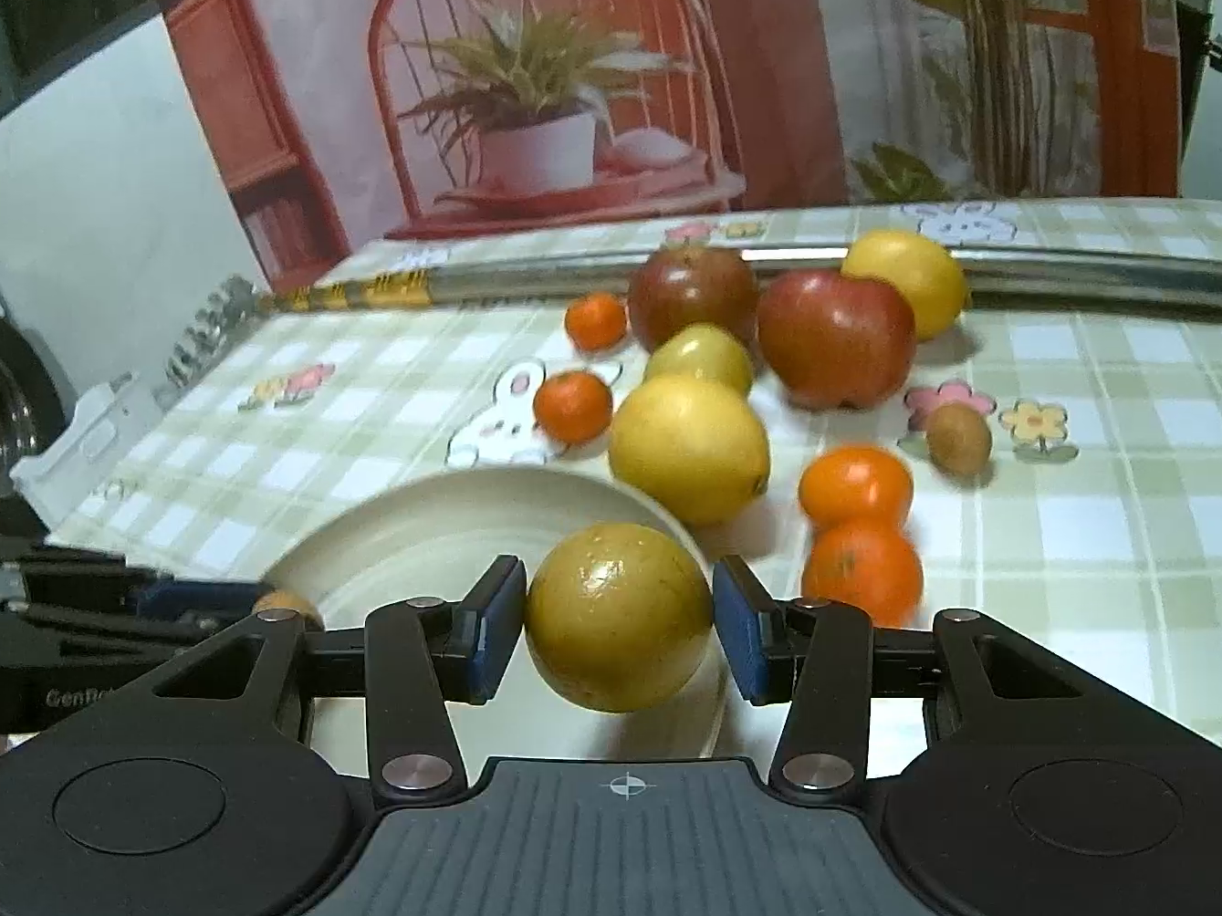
With image x growing to the right, if the target is the yellow-green fruit seen at x=617, y=617 and the gripper is at the red apple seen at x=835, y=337, is the error (target x minus gripper x) positive or negative? negative
Would a left-to-right scan of this photo reach the red apple before the yellow-green fruit seen at x=617, y=617? no
Under the convention that brightness falls off with distance from the lens in a depth image, which object shows up more brightly, the yellow-green fruit seen at x=617, y=617 or the red apple? the yellow-green fruit
A robot must reject the incorrect claim about distance to the camera. Which does it reject: the red apple is nearer or the yellow-green fruit seen at x=617, y=617 is nearer? the red apple is nearer
